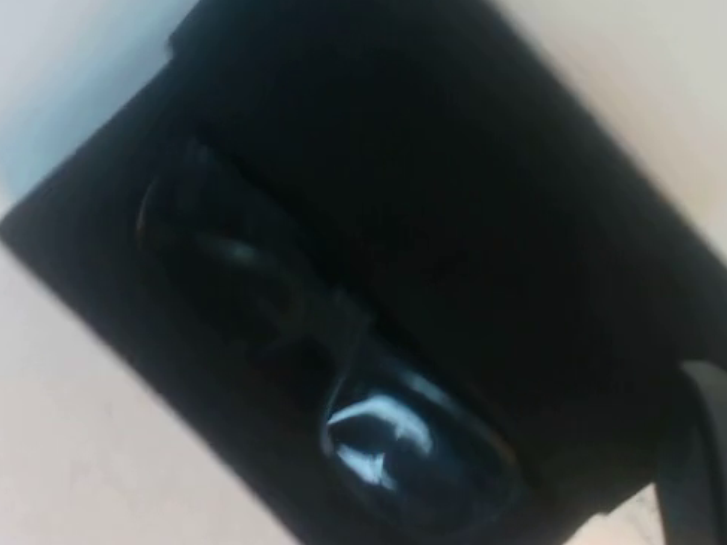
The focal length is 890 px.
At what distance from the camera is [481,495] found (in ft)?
0.837

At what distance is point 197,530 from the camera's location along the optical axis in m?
0.271

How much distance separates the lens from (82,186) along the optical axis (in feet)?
0.843

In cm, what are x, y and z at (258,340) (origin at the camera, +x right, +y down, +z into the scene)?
(-3.0, 1.9, 25.5)

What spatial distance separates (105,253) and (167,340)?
0.100ft

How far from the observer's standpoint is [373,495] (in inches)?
10.06

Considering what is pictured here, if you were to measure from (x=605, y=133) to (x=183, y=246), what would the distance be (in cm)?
13.1

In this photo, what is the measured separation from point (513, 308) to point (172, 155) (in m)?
0.106

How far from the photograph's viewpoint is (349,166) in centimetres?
25.3

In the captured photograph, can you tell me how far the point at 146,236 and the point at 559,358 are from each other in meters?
0.123

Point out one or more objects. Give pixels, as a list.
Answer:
- open glasses case (517, 237)

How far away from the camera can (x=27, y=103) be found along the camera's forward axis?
0.271 meters

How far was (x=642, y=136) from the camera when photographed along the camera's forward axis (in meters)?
0.272

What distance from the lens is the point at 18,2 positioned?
27.2cm

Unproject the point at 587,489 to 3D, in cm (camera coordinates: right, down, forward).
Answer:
(6.4, 6.2, 25.6)
